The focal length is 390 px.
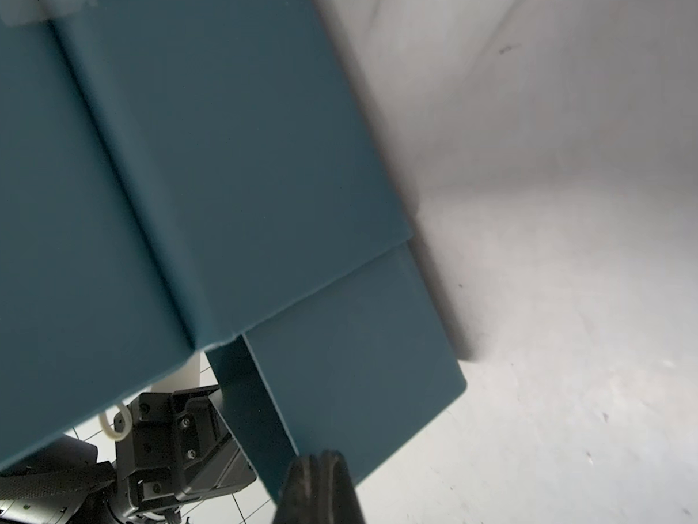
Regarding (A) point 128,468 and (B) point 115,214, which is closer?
(B) point 115,214

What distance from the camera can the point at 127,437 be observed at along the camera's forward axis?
0.218 m

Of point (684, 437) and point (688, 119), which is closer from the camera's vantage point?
point (688, 119)

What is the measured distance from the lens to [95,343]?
0.083 metres

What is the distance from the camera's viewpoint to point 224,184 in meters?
0.098

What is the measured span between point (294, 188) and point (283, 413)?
5.7cm

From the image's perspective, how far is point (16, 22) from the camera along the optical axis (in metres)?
0.082

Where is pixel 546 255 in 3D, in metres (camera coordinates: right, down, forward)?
(0.046, -0.002, 0.095)

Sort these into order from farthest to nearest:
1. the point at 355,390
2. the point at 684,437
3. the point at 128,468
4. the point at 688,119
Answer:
the point at 128,468 > the point at 355,390 > the point at 684,437 > the point at 688,119

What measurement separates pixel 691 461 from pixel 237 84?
13.2 centimetres

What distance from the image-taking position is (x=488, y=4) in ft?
0.271

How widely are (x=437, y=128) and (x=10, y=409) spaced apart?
11.6cm

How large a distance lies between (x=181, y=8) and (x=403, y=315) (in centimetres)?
10.2

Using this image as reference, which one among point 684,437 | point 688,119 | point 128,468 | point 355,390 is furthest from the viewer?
point 128,468

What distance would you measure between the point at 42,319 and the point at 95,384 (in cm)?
1.7

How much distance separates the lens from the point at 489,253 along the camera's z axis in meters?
0.110

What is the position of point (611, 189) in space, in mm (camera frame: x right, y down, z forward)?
(50, -13, 78)

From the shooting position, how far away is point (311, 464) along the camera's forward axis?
0.292 feet

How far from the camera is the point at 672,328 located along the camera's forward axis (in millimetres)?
79

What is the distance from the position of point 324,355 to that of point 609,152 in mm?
78

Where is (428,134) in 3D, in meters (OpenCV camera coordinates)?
(0.022, -0.034, 0.110)

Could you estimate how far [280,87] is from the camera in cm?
10.9

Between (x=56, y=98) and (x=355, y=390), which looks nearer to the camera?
(x=56, y=98)
